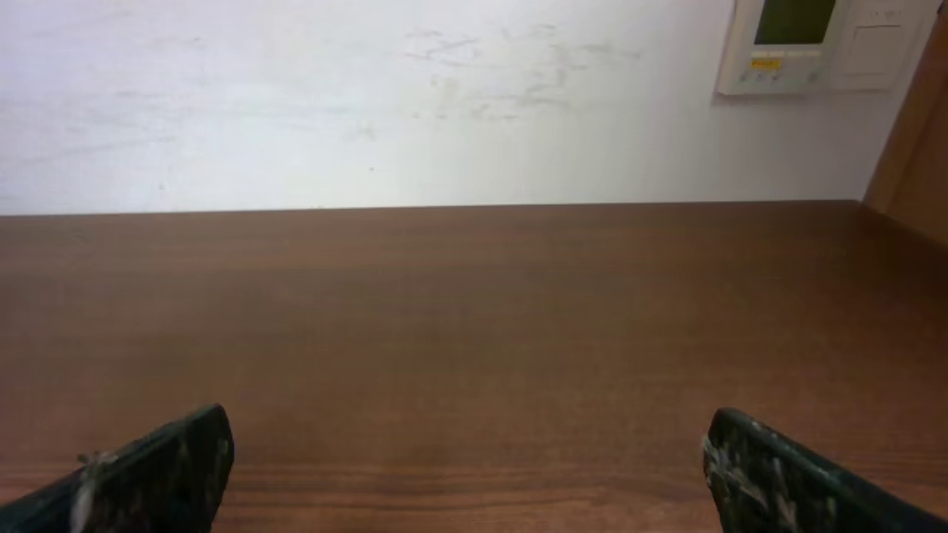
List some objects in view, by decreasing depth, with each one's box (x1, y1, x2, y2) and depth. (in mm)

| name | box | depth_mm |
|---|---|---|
| white light switch | [844, 27, 904, 74] | 549 |
| white wall thermostat | [717, 0, 933, 95] | 537 |

